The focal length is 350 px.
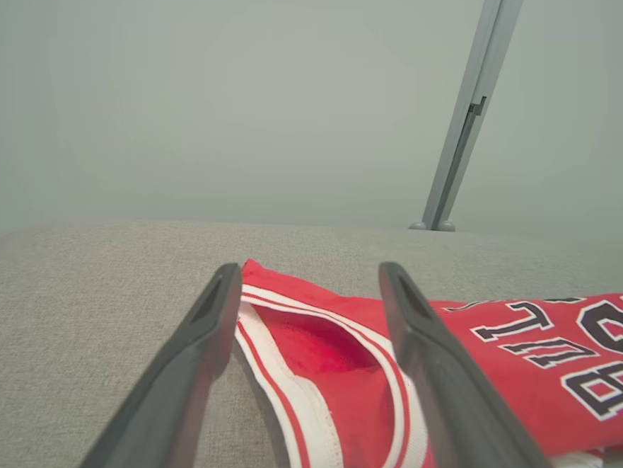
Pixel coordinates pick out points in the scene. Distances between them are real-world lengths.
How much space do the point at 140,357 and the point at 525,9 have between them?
761mm

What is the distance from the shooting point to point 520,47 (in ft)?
2.02

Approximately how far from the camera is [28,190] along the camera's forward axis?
0.65 m

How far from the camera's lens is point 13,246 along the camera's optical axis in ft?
1.15

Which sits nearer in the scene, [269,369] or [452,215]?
[269,369]

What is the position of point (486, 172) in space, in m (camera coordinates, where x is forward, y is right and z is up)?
(0.730, 0.370, 0.130)

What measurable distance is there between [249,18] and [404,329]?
2.009 feet

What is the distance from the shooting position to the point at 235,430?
18.4 centimetres

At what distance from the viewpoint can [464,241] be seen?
423mm

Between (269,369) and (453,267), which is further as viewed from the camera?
(453,267)

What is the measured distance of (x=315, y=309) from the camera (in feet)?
0.72

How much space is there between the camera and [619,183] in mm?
755

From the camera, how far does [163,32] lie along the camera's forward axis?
0.56m

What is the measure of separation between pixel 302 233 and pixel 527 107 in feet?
1.84

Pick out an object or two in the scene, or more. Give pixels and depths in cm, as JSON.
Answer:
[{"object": "jersey", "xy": [544, 361], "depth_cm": 18.4}, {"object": "grey post", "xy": [466, 120], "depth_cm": 67.7}]

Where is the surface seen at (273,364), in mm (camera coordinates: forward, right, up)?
(200, -22, -77)

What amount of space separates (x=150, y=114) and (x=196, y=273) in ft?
1.40

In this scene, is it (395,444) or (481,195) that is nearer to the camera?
(395,444)
